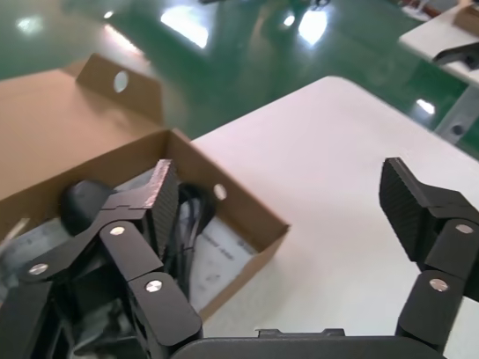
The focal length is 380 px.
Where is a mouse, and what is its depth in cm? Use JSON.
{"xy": [84, 201], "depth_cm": 34.3}
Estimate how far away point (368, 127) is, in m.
0.67
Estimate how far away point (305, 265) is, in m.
0.41
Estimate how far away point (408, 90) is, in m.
2.72
